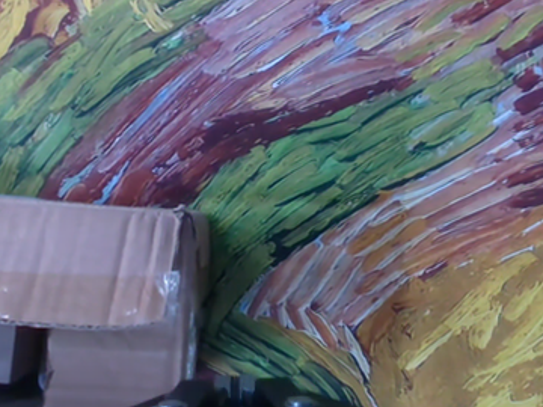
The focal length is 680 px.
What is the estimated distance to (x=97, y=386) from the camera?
0.282 m

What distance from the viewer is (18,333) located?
0.318 metres

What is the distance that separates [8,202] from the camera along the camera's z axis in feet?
0.922

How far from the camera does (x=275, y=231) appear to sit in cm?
42.9

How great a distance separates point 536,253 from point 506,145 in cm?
7.1

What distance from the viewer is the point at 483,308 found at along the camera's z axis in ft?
1.426

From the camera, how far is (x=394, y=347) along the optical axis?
0.431 metres

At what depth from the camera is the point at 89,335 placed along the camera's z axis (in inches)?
11.09

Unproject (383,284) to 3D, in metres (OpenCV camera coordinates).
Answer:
(0.070, 0.051, 0.431)

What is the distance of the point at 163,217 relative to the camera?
11.06 inches

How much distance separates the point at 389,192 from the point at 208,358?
0.154 meters

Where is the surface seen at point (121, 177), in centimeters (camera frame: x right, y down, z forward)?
(-9.4, -1.7, 42.5)

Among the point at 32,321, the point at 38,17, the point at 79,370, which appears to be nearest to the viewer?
the point at 32,321

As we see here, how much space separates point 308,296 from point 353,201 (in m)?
0.066

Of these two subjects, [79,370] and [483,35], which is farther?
[483,35]

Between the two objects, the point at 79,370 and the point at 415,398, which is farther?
the point at 415,398

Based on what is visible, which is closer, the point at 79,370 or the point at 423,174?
the point at 79,370

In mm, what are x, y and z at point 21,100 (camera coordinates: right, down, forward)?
(-156, -65, 422)

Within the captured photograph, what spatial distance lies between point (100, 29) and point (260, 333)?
0.216 m

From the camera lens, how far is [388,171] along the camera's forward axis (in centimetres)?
43.2

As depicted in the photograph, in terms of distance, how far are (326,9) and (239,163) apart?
112 mm

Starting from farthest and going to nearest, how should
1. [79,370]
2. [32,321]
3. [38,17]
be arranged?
[38,17] → [79,370] → [32,321]

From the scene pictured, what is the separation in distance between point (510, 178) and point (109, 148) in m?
0.253
